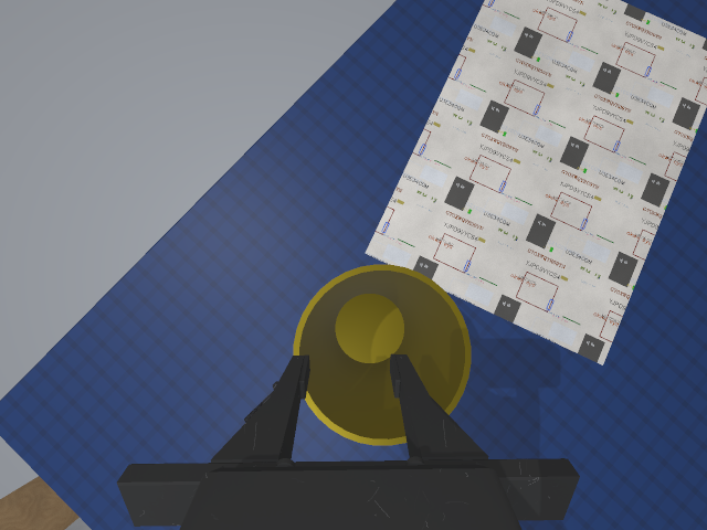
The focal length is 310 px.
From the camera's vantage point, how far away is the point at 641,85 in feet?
0.877

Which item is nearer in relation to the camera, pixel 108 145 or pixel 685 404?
pixel 685 404

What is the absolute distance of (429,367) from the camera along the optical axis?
186 millimetres

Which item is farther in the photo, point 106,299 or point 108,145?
point 108,145

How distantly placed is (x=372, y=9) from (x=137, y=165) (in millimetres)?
991

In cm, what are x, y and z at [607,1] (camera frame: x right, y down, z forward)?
(22.1, -23.0, 27.3)

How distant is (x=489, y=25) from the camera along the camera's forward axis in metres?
0.270

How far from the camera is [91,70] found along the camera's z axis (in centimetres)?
108.9

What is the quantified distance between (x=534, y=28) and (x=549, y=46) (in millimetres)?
21

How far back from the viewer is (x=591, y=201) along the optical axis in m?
0.259

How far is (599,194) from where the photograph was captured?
10.22 inches

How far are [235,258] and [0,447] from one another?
1.395 m

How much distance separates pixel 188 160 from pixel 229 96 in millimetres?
266

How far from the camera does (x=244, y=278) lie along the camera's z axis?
251mm

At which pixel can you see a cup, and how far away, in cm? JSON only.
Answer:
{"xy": [368, 343], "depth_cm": 24.5}

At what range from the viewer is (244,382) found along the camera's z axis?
0.805 ft

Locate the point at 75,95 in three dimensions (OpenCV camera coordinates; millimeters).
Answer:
(-962, -587, 1081)
